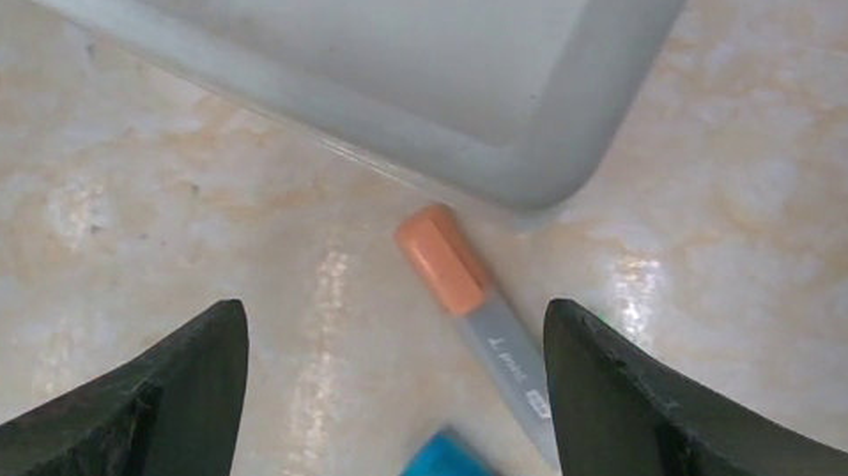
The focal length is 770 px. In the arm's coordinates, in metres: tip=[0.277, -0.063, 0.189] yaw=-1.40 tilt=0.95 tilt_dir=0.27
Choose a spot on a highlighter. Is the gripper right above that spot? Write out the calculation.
Highlighter: at (432, 241)
Where the gripper would land: (457, 291)
Offset right in the picture ≈ -0.011 m
Offset up in the picture ≈ 0.020 m
Picture right, in the arm's axes = (cos(yaw), sin(yaw)) = (cos(-1.40), sin(-1.40)) = (0.170, -0.985)
Picture up, in the arm's axes = (-sin(yaw), cos(yaw)) = (0.985, 0.170)
Move = offset right × picture right + offset up × picture up = -0.011 × (0.170, -0.985) + 0.020 × (0.985, 0.170) = (0.018, 0.014) m
Target = tip + move = (0.277, -0.063) + (0.018, 0.014) = (0.295, -0.049) m
Distance to move = √(0.018² + 0.014²) = 0.023 m
Lined up (within 0.02 m)? 0.023 ≥ 0.02, so no
